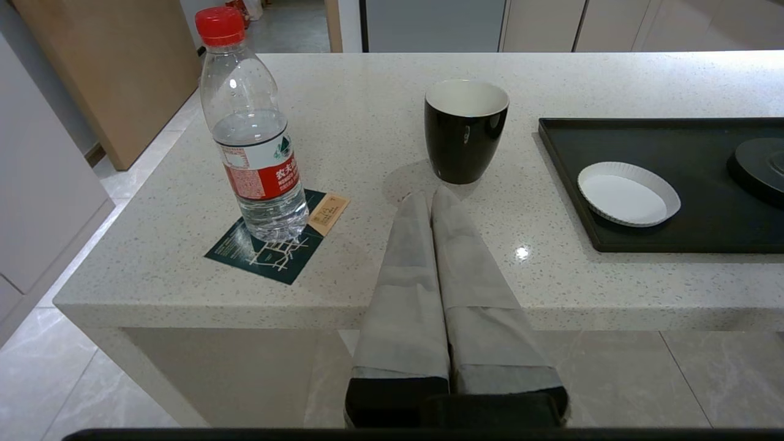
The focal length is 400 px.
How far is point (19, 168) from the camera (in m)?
1.154
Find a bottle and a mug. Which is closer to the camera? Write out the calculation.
Bottle: pixel (246, 120), depth ≈ 30.9 cm
Mug: pixel (467, 103), depth ≈ 46.9 cm
Comparison: 30.9 < 46.9
Answer: bottle
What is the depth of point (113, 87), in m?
1.649
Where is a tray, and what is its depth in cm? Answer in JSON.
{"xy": [725, 222], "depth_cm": 41.5}
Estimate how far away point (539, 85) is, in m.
0.666
